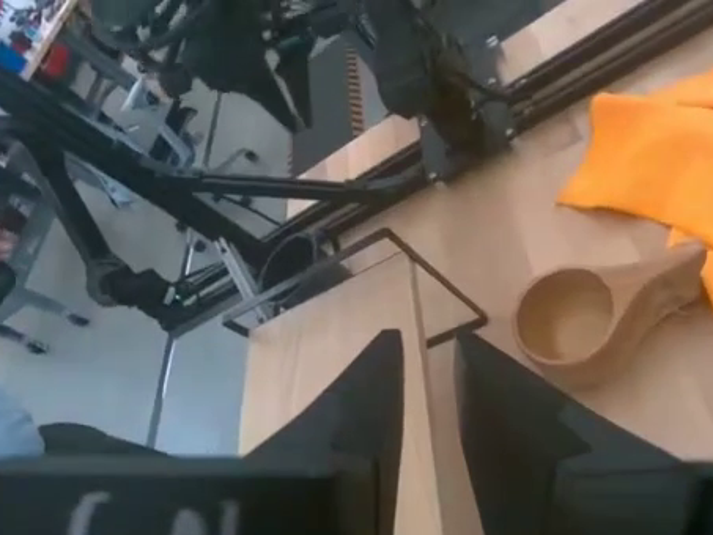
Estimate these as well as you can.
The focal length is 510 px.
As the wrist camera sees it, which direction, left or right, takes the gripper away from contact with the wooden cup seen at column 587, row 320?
Left
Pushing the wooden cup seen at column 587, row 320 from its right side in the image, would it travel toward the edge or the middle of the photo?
The middle
